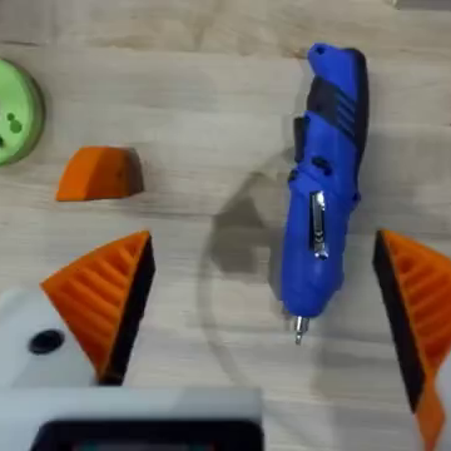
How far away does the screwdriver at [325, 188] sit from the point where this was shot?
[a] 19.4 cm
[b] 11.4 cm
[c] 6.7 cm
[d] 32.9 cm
d
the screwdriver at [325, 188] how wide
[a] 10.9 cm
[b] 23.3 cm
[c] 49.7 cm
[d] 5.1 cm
d
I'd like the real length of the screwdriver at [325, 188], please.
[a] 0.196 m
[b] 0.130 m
a
